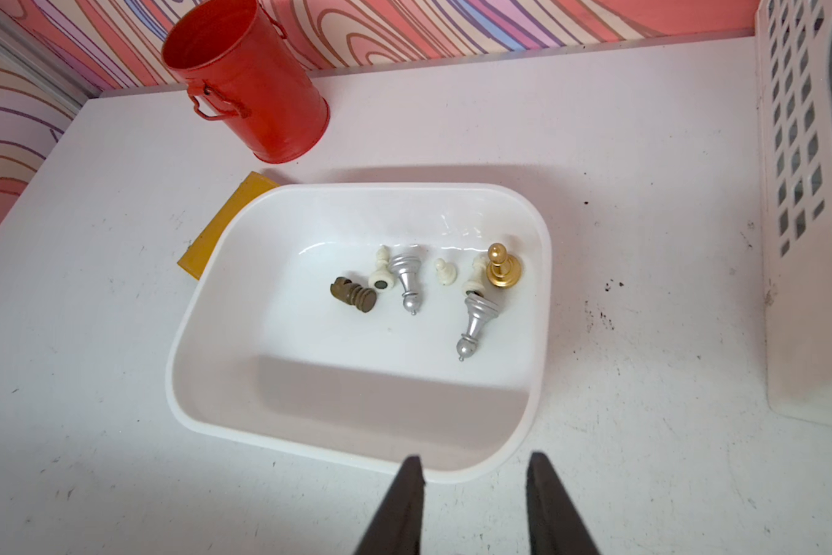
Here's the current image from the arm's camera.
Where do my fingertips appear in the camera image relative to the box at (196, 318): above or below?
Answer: Below.
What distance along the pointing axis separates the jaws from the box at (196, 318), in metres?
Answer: Approximately 0.179 m.
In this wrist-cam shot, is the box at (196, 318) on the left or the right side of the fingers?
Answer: Left.
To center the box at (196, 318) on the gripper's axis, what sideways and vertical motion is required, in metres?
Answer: 0.204 m left / 0.093 m down.
